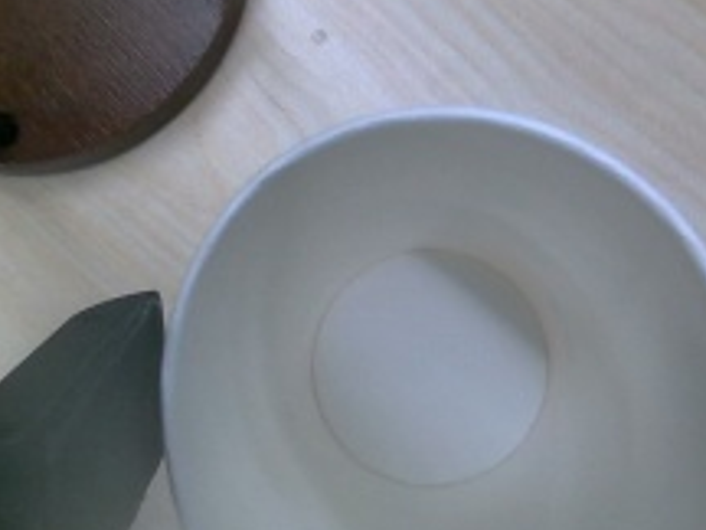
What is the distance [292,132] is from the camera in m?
0.169

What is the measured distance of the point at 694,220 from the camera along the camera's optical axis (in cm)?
16.0

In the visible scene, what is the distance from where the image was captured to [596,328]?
0.122 m

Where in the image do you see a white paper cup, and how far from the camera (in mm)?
(449, 400), 157 mm

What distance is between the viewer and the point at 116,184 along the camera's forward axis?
0.171 m

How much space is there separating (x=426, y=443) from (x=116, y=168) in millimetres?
97

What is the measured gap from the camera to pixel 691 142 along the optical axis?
0.161 meters

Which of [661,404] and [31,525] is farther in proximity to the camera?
[661,404]

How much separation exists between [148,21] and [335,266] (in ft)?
0.238

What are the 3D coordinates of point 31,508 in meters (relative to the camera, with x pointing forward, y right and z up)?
(0.064, -0.029, -0.022)

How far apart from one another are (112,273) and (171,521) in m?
0.060

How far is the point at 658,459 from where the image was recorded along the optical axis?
0.309ft

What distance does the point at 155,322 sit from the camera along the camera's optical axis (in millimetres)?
94

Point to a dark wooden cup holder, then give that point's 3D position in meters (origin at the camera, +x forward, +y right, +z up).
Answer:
[31, 21], at (0.163, -0.073, 0.055)

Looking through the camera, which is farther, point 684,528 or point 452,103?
point 452,103

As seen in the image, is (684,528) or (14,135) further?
(14,135)

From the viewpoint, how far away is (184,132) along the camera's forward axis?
0.170m

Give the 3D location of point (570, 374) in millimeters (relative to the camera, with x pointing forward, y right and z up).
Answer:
(140, 43, -22)

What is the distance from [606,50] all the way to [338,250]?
0.274 ft
